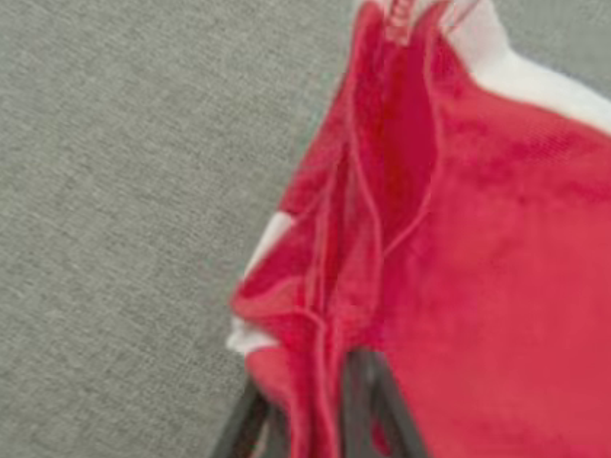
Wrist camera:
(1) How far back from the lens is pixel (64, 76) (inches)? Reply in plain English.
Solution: Approximately 8.1 inches.
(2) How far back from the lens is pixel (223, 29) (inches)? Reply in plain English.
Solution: Approximately 8.7 inches.
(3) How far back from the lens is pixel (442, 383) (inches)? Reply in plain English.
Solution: Approximately 6.2 inches.
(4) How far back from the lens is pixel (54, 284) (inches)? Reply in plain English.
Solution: Approximately 6.8 inches.
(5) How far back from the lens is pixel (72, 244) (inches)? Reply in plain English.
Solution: Approximately 7.0 inches.
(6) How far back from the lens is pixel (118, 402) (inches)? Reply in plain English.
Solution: Approximately 6.2 inches.
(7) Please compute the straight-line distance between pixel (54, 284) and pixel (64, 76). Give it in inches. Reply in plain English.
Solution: 2.6 inches
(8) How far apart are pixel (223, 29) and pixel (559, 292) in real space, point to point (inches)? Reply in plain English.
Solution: Close to 4.8 inches.
